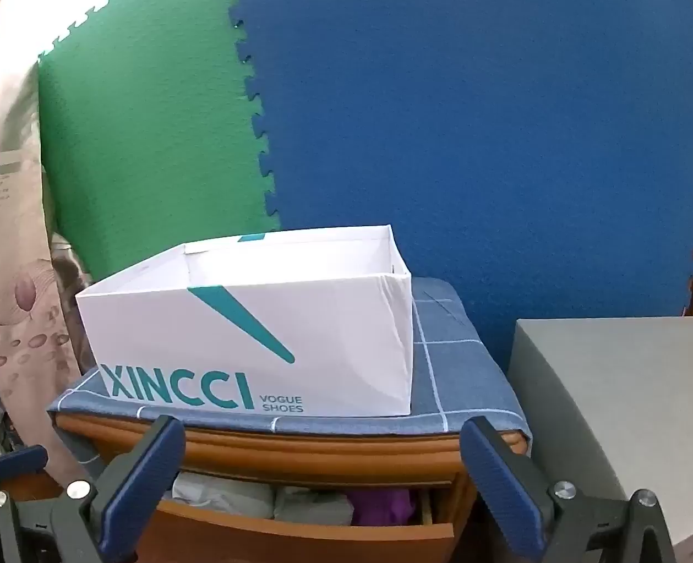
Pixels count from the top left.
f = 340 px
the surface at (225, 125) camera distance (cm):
55.2
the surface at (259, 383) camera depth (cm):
24.2
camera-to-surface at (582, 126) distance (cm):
46.0
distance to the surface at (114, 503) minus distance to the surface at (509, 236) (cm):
-49.7
